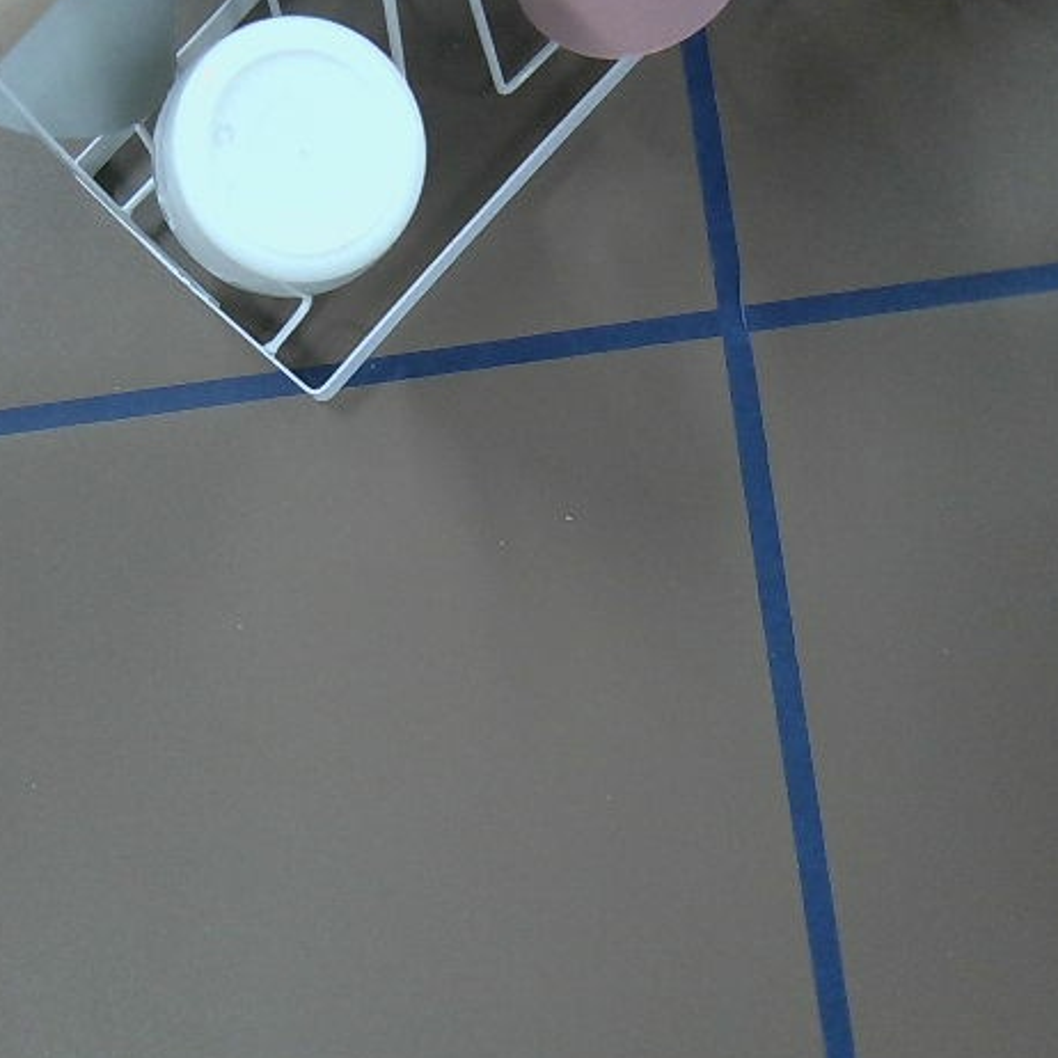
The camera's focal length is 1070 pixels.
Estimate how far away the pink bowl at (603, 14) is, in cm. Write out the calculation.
Physical size ≈ 5.8 cm
Edge pixels: (527, 14), (715, 14)
Size in pixels = 715 − 527 = 188 px
Depth = focal length × physical size ÷ size in pixels = 1070 × 5.8 ÷ 188 = 33.0 cm
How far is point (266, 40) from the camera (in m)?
0.231
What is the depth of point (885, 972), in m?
0.364
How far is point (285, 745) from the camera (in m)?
0.390
